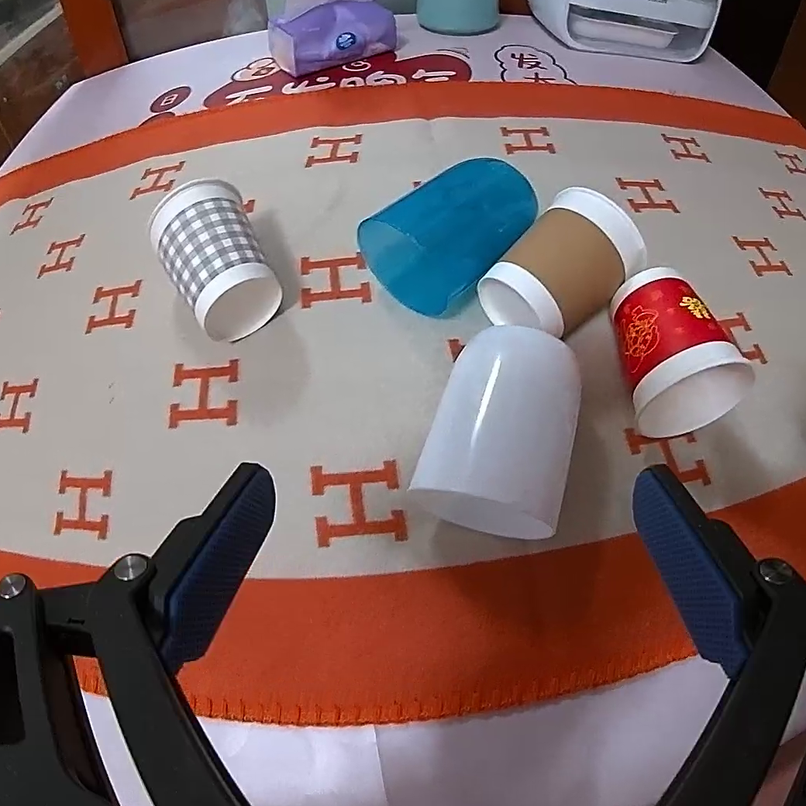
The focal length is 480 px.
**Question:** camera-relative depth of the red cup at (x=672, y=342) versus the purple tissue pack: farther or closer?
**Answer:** Closer

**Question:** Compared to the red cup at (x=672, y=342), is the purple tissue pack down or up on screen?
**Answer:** Up

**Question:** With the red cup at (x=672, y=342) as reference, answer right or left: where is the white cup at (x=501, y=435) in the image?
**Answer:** Left

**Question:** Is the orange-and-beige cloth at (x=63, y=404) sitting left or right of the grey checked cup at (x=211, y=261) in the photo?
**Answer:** Left

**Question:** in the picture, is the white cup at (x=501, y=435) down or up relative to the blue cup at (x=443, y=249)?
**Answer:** Down

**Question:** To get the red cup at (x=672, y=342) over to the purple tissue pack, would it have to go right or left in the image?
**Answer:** Left

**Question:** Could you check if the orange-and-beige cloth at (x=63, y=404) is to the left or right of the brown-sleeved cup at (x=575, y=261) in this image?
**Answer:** Left

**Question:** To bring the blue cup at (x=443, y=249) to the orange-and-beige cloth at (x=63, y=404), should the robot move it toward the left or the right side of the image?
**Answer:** Left

